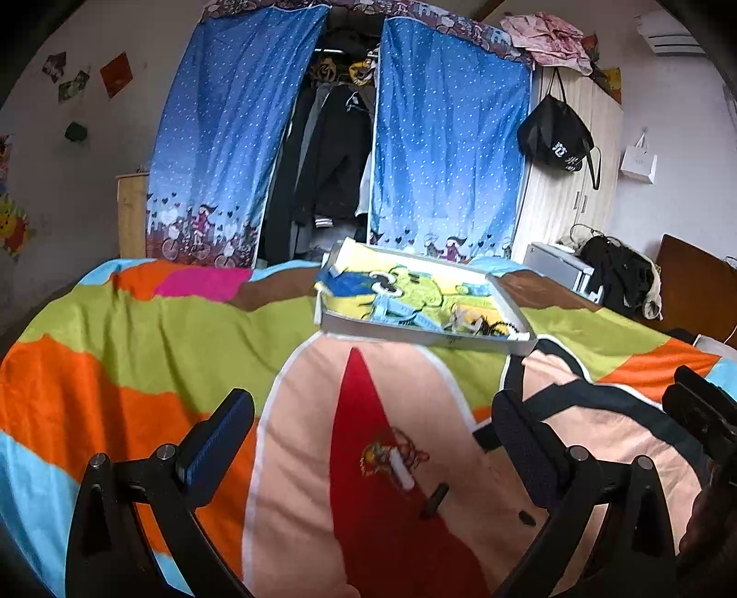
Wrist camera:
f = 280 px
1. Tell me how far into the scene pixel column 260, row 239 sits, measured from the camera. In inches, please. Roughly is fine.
~43 in
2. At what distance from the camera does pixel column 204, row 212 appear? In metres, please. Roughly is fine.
~0.98 m
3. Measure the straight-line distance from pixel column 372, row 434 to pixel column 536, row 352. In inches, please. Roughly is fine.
~13 in
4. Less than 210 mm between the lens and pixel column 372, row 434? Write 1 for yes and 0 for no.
0
